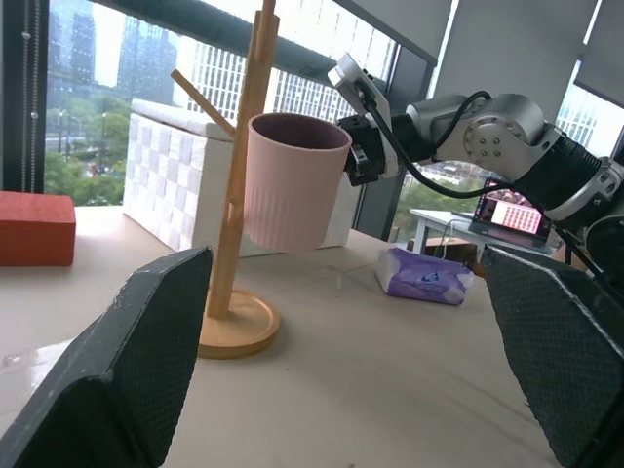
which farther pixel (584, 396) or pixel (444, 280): pixel (444, 280)
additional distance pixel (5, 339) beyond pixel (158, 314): 21.7 centimetres
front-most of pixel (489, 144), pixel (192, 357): pixel (192, 357)
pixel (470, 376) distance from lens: 38.1 centimetres
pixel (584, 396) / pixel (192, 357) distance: 7.5 centimetres
